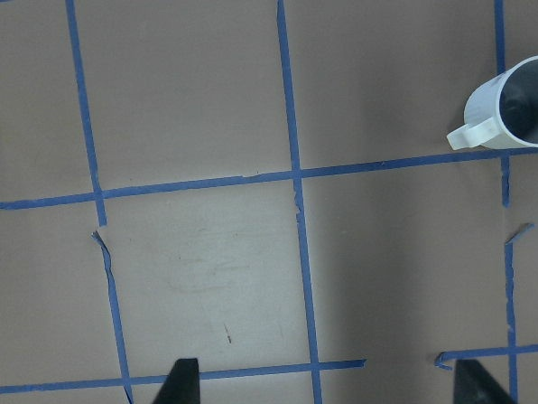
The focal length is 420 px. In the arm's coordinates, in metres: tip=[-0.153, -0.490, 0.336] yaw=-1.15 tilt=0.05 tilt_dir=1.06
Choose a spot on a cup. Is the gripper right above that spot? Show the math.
Cup: pixel (526, 108)
Spot straight below the gripper: (313, 245)
Error right in the picture ≈ 0.242 m
Error up in the picture ≈ 0.155 m
Picture right, in the arm's axes = (cos(yaw), sin(yaw)) = (cos(-1.15), sin(-1.15)) = (0.408, -0.913)
Picture up, in the arm's axes = (-sin(yaw), cos(yaw)) = (0.913, 0.408)
Move = error right × picture right + error up × picture up = 0.242 × (0.408, -0.913) + 0.155 × (0.913, 0.408) = (0.240, -0.158) m
New position = tip + move = (-0.153, -0.490) + (0.240, -0.158) = (0.087, -0.648) m
Distance to move = √(0.240² + (-0.158)²) = 0.287 m
Lined up (within 0.02 m)? 0.287 ≥ 0.02, so no
